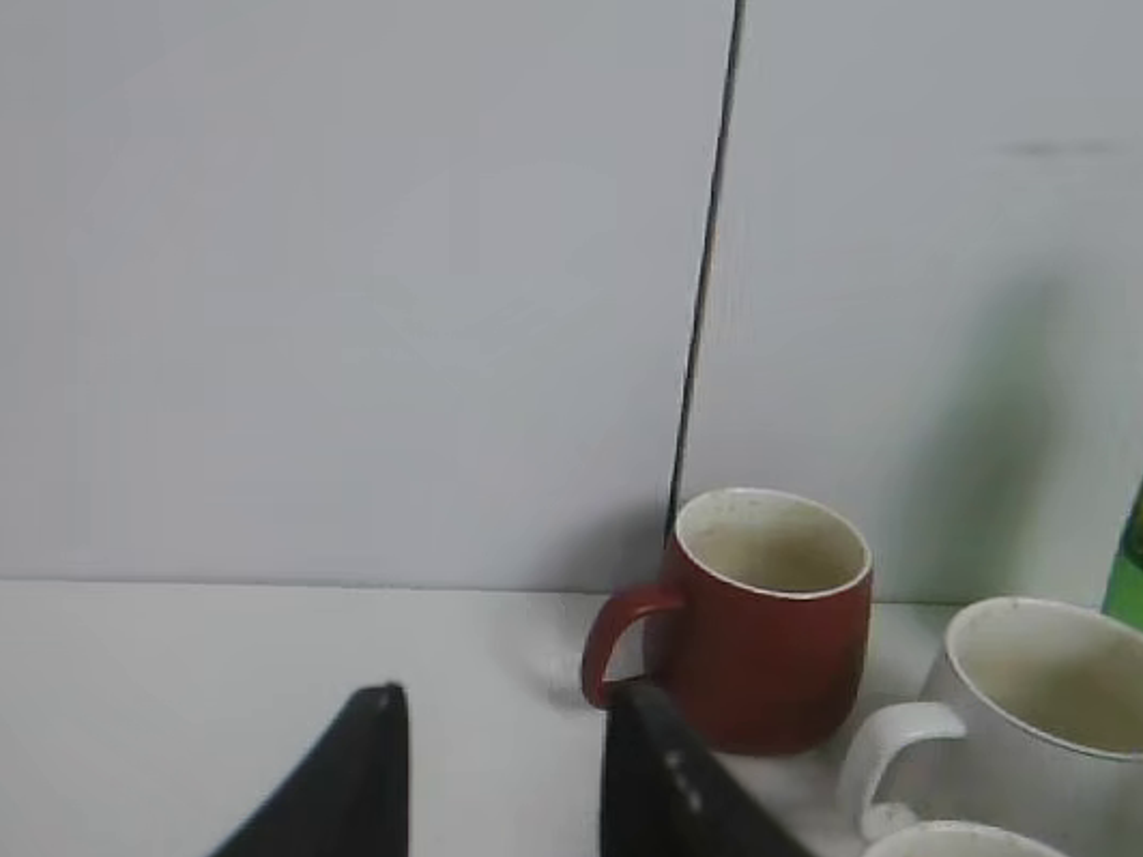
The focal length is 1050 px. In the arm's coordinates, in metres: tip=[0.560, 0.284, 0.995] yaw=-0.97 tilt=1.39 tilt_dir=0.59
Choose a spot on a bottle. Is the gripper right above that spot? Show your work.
Bottle: at (1135, 600)
Spot straight below the gripper: below the picture
Gap right in the picture ≈ 0.256 m
Gap up in the picture ≈ 0.243 m
Picture right, in the arm's axes = (cos(yaw), sin(yaw)) = (cos(-0.97), sin(-0.97)) = (0.565, -0.825)
Picture up, in the arm's axes = (-sin(yaw), cos(yaw)) = (0.825, 0.565)
Move = gap right × picture right + gap up × picture up = 0.256 × (0.565, -0.825) + 0.243 × (0.825, 0.565) = (0.345, -0.074) m
Goal = tip + move = (0.560, 0.284) + (0.345, -0.074) = (0.905, 0.210) m
Distance to move = √(0.345² + (-0.074)²) = 0.353 m
Lined up (within 0.02 m)? 0.353 ≥ 0.02, so no
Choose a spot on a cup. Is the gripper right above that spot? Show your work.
Cup: at (759, 602)
Spot straight below the gripper: below the picture
Gap right in the picture ≈ 0.111 m
Gap up in the picture ≈ 0.235 m
Picture right, in the arm's axes = (cos(yaw), sin(yaw)) = (cos(-0.97), sin(-0.97)) = (0.565, -0.825)
Picture up, in the arm's axes = (-sin(yaw), cos(yaw)) = (0.825, 0.565)
Move = gap right × picture right + gap up × picture up = 0.111 × (0.565, -0.825) + 0.235 × (0.825, 0.565) = (0.257, 0.041) m
Goal = tip + move = (0.560, 0.284) + (0.257, 0.041) = (0.817, 0.325) m
Distance to move = √(0.257² + 0.041²) = 0.260 m
Lined up (within 0.02 m)? 0.260 ≥ 0.02, so no
